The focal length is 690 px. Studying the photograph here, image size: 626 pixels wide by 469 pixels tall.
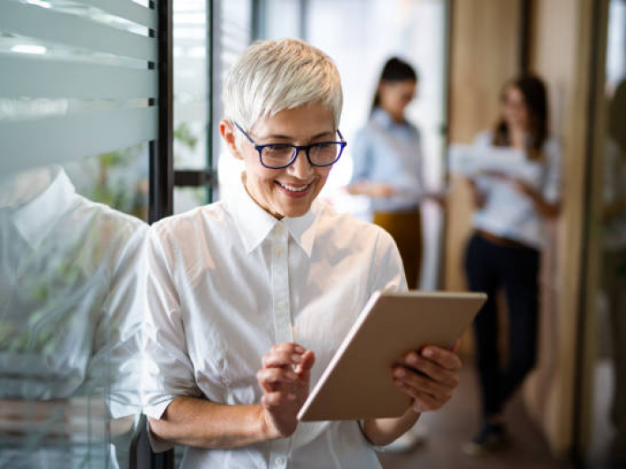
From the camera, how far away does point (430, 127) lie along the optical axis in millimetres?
4932

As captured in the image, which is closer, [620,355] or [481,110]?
[620,355]

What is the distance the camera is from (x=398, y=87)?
11.5 feet

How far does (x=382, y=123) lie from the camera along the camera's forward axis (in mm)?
3641

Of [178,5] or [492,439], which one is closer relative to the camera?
[178,5]

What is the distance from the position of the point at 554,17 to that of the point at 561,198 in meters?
1.06

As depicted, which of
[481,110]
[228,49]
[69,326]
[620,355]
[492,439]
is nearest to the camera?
[69,326]

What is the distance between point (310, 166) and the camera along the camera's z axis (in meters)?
1.13

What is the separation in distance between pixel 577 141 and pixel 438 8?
6.29 feet

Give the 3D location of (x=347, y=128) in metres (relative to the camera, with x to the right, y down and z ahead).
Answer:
(0.27, -0.84, 5.49)

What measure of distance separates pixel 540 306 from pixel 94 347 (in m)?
3.19

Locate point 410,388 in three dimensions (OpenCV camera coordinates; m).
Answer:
(0.15, 0.24, 1.07)

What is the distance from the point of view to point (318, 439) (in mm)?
1237

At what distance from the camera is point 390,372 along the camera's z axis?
1.06 metres

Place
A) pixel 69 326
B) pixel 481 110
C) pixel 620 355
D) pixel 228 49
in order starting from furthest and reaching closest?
pixel 481 110 > pixel 620 355 > pixel 228 49 > pixel 69 326

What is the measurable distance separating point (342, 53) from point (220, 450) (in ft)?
15.6

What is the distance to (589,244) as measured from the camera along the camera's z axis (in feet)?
10.4

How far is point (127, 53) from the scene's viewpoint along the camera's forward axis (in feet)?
3.88

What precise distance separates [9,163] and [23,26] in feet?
0.55

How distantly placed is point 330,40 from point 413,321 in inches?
191

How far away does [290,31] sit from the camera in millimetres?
4569

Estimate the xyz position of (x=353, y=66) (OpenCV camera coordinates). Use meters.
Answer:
(0.33, -1.36, 5.58)
